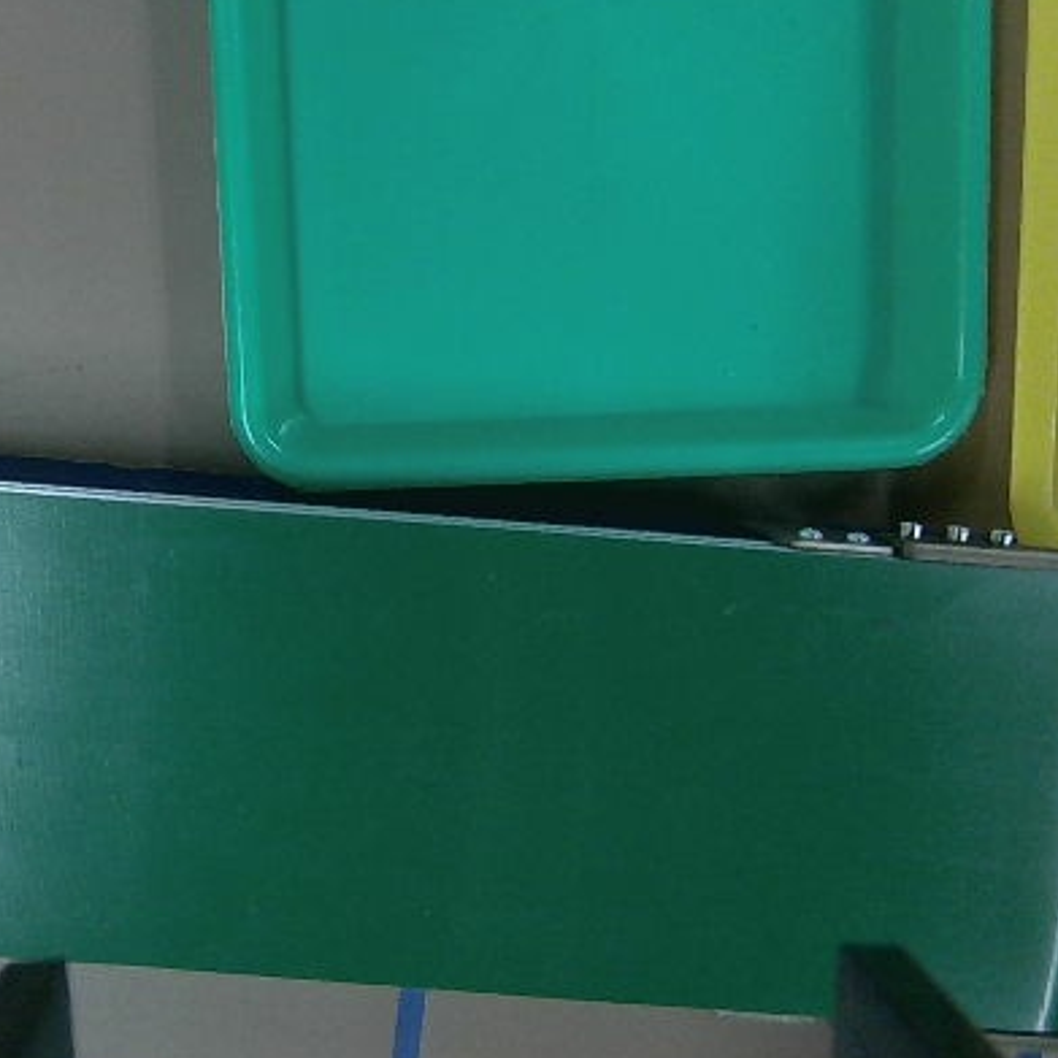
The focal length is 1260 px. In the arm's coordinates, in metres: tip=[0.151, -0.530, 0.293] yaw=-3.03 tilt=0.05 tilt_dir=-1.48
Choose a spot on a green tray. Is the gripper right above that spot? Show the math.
Green tray: pixel (607, 174)
Going straight down, the gripper lands at: (393, 666)
Offset right in the image ≈ 0.078 m
Offset up in the image ≈ 0.159 m
Image right, in the arm's axes = (cos(yaw), sin(yaw)) = (cos(-3.03), sin(-3.03)) = (-0.994, -0.111)
Image up, in the arm's axes = (-sin(yaw), cos(yaw)) = (0.111, -0.994)
Move = offset right · image right + offset up · image up = 0.078 · (-0.994, -0.111) + 0.159 · (0.111, -0.994) = (-0.060, -0.167) m
New position = tip + move = (0.151, -0.530) + (-0.060, -0.167) = (0.091, -0.697) m
Distance to move = √((-0.060)² + (-0.167)²) = 0.177 m
Lined up (within 0.02 m)? 0.177 ≥ 0.02, so no
